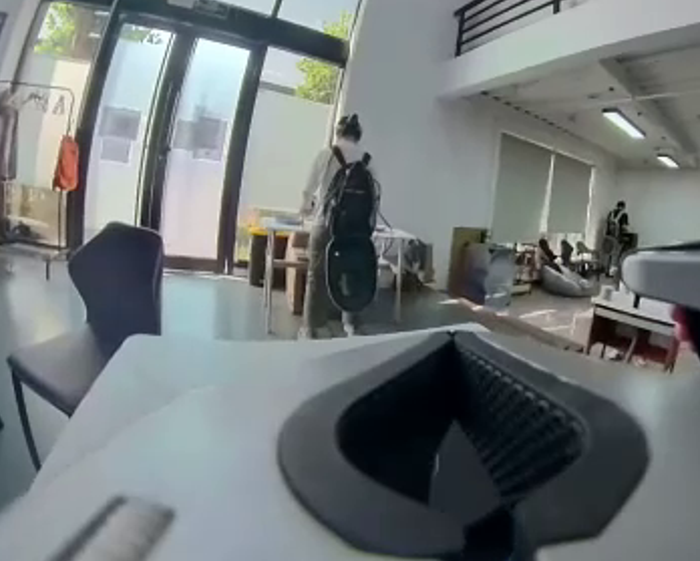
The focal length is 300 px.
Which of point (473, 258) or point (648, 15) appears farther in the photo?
point (473, 258)

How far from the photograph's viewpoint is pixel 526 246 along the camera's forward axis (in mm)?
4776

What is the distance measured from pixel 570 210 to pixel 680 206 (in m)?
2.32

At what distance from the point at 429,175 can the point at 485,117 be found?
4.451 feet

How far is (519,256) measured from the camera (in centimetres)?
473.1

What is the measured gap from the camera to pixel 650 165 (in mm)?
3829

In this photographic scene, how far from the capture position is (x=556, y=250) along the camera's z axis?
16.892 feet

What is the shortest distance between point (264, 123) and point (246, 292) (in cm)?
180.7

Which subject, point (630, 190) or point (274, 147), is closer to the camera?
point (274, 147)

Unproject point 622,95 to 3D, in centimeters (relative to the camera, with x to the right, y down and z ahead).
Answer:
(286.3, -185.2, 193.8)

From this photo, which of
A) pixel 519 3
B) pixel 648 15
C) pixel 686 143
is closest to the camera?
pixel 648 15

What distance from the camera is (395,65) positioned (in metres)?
3.05

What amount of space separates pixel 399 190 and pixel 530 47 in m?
2.25

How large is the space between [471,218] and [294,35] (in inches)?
133.53

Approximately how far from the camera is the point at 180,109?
2866 mm

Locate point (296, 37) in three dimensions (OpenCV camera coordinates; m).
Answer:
(-0.807, -2.657, 2.851)

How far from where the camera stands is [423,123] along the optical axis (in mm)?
3421

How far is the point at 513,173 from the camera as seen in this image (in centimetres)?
421.4

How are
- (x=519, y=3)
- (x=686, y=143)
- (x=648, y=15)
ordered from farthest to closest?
(x=686, y=143)
(x=519, y=3)
(x=648, y=15)

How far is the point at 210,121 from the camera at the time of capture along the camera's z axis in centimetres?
301.3

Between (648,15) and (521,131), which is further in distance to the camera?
(521,131)

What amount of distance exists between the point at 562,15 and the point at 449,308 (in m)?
3.21

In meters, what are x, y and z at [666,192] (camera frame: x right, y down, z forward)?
(6.039, -1.282, 3.648)
